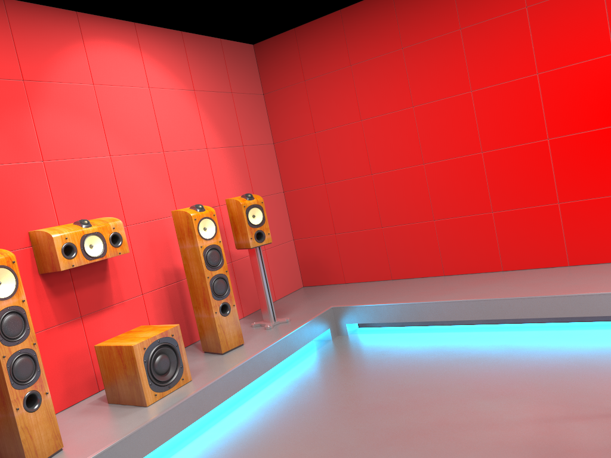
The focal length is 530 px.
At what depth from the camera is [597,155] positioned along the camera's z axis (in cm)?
389

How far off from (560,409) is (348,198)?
2870 millimetres

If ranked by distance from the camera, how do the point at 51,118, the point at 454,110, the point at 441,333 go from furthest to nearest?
1. the point at 454,110
2. the point at 441,333
3. the point at 51,118

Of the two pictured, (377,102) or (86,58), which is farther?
(377,102)

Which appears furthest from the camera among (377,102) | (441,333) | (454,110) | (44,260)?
(377,102)

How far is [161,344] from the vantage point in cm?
308

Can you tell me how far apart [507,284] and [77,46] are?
349cm

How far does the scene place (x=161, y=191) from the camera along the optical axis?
13.3 ft

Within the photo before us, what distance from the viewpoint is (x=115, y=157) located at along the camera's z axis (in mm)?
3722

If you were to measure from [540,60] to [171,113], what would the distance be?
2865 mm

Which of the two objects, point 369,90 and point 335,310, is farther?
point 369,90

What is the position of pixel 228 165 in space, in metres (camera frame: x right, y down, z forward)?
(-0.69, -0.57, 4.73)

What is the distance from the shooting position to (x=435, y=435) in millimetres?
2507

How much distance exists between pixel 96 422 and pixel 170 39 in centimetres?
297

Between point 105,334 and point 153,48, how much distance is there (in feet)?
7.29

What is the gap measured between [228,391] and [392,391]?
0.99 meters

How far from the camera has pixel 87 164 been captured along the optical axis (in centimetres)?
353

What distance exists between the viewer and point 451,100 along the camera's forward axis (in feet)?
14.3

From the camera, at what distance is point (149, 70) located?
4.09m

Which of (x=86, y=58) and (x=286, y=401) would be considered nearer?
(x=286, y=401)

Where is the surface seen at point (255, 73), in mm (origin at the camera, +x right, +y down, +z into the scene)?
(-494, -1548, 5250)

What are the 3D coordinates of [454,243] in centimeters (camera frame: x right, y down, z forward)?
(129, 12, 456)

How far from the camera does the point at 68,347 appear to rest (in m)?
3.26
